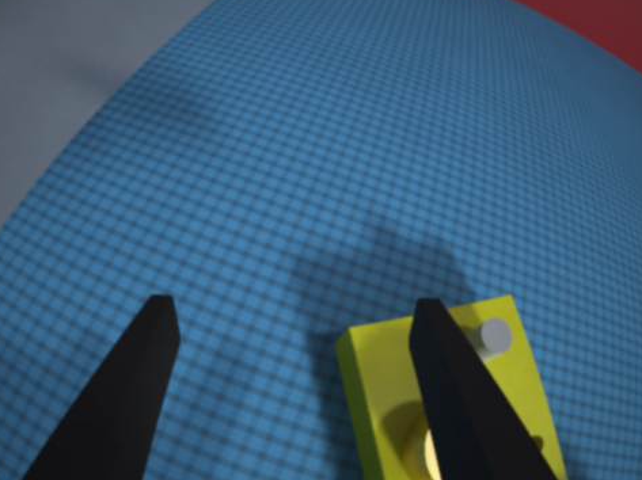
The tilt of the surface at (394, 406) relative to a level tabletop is 0 degrees.
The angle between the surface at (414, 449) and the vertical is 0 degrees.
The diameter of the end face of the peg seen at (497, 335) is 0.6 in.
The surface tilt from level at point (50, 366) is 0 degrees.
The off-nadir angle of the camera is 32 degrees.
